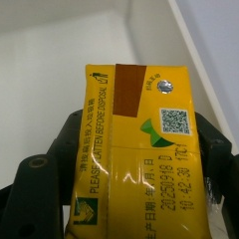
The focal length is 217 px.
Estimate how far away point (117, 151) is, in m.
0.073
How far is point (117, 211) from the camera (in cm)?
6.5
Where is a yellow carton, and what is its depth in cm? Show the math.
Pixel: (139, 153)
Edge pixels: (79, 151), (199, 151)
Size in pixels = 199 − 79 = 120 px
Physical size ≈ 4.1 cm
Depth = focal length × physical size ÷ size in pixels = 217 × 4.1 ÷ 120 = 7.4 cm
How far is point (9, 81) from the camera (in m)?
0.216
